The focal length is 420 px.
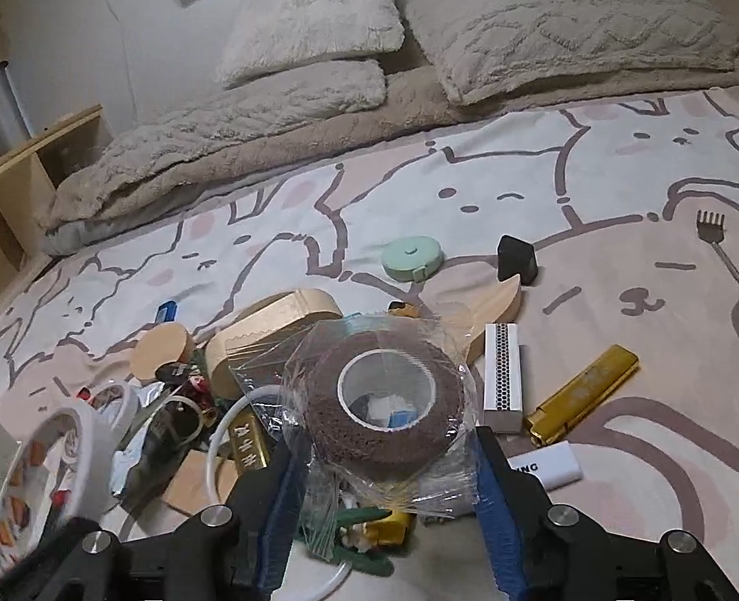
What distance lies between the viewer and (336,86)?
679mm

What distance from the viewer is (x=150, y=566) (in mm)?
61

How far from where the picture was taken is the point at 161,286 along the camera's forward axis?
48.7cm

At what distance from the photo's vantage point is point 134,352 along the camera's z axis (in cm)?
35.3

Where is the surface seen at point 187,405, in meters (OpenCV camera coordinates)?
(-0.120, 0.067, 0.250)

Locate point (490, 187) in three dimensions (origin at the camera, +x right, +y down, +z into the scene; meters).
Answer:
(0.124, -0.119, 0.411)

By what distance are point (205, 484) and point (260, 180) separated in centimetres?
59.8

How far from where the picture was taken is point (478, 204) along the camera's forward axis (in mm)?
392

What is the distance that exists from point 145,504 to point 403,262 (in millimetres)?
265

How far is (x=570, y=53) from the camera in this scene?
22.45 inches

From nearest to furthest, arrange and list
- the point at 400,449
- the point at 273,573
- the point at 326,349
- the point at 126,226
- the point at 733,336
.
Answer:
the point at 273,573, the point at 400,449, the point at 326,349, the point at 733,336, the point at 126,226

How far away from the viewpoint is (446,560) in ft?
0.500

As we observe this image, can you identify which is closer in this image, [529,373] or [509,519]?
[509,519]

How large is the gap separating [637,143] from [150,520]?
1.962ft

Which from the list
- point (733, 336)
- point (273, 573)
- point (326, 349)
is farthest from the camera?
point (733, 336)

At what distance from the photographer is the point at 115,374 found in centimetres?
36.9

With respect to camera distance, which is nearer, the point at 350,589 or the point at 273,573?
the point at 273,573

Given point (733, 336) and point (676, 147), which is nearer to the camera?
point (733, 336)

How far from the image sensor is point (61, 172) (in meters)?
1.041

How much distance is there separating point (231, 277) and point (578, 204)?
1.169ft

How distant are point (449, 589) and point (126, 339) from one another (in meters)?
0.431

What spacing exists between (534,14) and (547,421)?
2.404 feet

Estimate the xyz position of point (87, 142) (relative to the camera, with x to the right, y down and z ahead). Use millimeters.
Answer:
(-918, -529, 1061)
